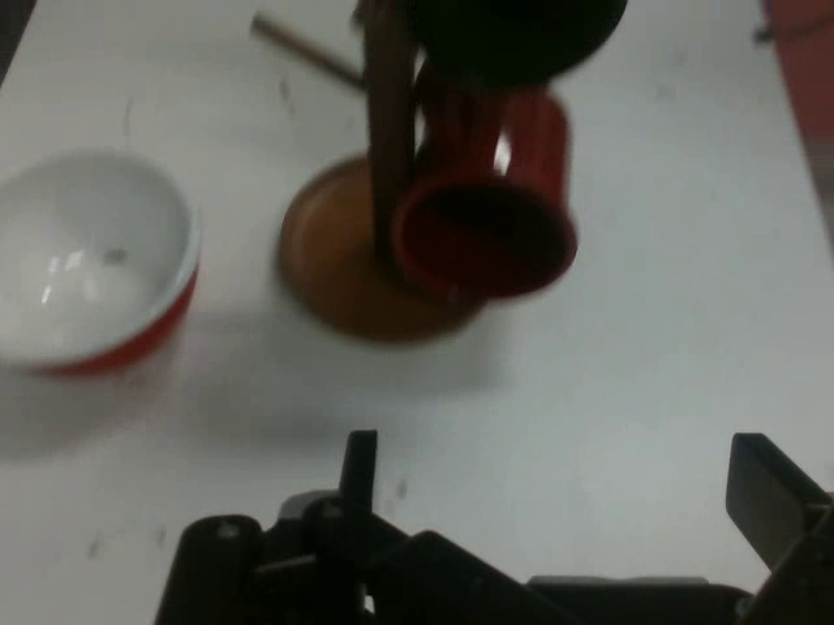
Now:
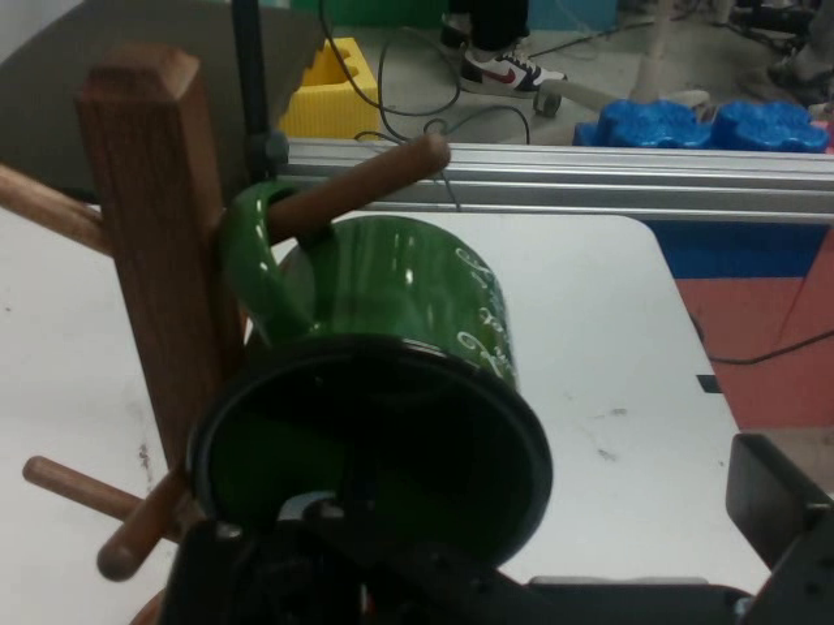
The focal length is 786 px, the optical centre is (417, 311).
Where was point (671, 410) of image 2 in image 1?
[722, 64]
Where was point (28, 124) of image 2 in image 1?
out of view
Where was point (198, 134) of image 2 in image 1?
out of view
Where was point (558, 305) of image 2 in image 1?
out of view
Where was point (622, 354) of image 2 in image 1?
[684, 19]
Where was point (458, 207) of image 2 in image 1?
out of view
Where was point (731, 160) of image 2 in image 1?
out of view
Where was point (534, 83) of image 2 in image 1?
out of view
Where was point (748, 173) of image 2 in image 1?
out of view
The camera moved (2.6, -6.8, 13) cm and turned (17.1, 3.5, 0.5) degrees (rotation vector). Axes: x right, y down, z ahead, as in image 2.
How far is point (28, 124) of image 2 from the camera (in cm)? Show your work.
In image 1: out of view, so can't triangulate
Depth by eye ≈ 80.4 cm
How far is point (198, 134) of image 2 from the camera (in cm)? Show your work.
In image 1: out of view, so can't triangulate
Depth by eye ≈ 17.9 cm
